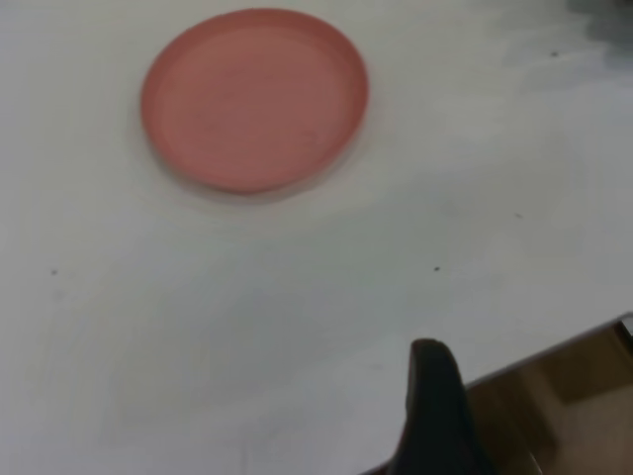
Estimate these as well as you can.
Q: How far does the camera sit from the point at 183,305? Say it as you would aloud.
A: forty-six centimetres
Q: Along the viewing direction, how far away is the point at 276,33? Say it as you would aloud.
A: fifty-eight centimetres
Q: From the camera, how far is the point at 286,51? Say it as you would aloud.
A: fifty-seven centimetres
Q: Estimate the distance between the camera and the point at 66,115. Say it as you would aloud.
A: fifty-four centimetres
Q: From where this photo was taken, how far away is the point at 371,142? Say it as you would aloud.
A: fifty-two centimetres
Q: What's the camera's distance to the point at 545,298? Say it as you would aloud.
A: forty-five centimetres
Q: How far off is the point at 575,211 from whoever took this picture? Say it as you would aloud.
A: forty-nine centimetres
